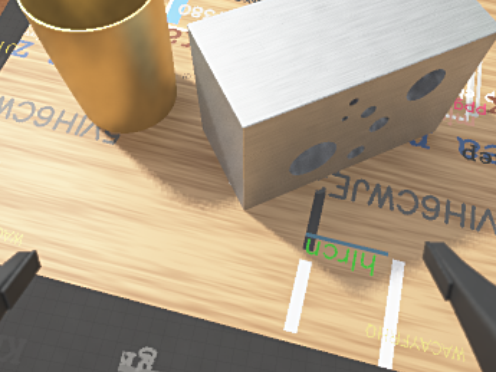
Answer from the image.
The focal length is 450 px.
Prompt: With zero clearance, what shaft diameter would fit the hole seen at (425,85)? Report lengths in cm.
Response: 2.6

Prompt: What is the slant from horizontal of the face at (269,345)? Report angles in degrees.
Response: 1

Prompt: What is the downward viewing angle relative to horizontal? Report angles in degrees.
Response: 63

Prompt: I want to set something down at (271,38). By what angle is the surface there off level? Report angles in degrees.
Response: 0

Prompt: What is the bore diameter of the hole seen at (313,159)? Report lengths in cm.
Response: 3.4

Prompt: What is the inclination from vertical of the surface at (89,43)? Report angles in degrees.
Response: 1

